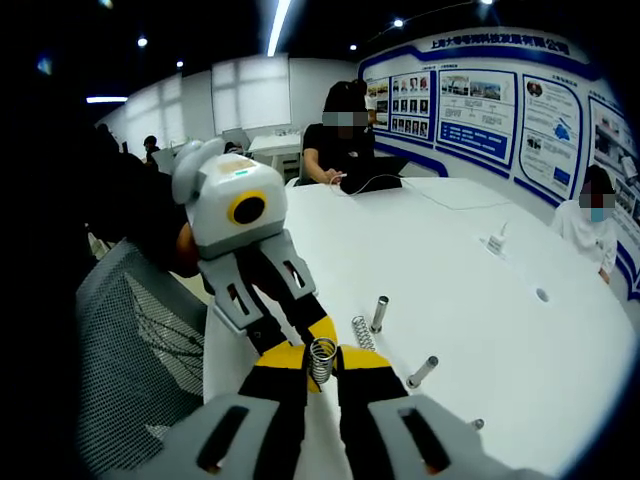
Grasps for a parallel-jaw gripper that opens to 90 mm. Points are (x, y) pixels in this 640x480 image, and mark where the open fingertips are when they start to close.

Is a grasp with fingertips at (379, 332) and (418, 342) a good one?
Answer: No

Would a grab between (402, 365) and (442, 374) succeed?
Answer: Yes

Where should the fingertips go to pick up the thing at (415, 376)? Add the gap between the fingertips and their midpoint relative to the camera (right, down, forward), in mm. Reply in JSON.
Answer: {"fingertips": [[418, 387], [425, 360]], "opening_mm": 33, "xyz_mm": [100, 128, 169]}

